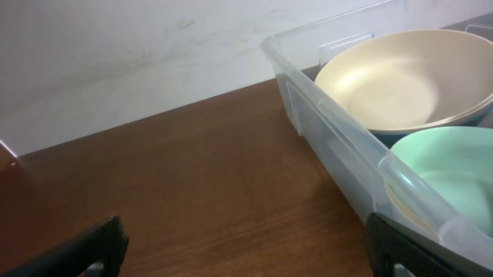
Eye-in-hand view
How far should I advance the hand so its fingertips are level with the cream bowl seen at x=393, y=85 (mm)? Number only. -> 299
What lateral offset separates the cream bowl seen at x=393, y=85 from the gripper's fingertips (mm)? -> 218 right
